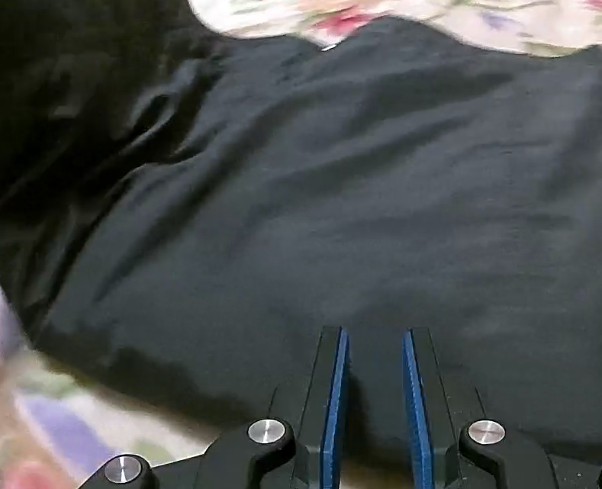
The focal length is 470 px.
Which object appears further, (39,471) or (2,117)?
(2,117)

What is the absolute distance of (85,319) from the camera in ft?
0.52

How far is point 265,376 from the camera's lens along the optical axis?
0.14 m

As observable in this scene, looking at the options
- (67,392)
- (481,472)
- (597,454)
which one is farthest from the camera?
(67,392)

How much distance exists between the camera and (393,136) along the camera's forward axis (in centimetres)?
20.4

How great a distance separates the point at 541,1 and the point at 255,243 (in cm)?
39.5

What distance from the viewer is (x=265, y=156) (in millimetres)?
205

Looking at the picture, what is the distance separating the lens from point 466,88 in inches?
8.89

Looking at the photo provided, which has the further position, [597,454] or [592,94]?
[592,94]

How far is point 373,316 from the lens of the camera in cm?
14.0

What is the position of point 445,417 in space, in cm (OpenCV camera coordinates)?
(2.6, 3.3, 8.2)

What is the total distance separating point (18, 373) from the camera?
0.16 m

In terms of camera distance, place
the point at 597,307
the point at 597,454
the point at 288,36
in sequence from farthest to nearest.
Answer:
1. the point at 288,36
2. the point at 597,307
3. the point at 597,454

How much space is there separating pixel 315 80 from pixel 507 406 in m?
0.20

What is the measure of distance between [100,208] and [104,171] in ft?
0.06

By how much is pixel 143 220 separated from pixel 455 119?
146 millimetres

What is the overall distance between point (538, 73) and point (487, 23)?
147 millimetres

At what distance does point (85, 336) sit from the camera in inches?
6.15

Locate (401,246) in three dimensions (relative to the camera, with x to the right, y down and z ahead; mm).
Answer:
(34, 1, 159)

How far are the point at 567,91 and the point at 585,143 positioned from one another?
4.5 centimetres

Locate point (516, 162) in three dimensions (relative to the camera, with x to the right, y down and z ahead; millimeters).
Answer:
(88, -34, 180)

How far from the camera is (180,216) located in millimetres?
184

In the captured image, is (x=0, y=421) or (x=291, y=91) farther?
(x=291, y=91)
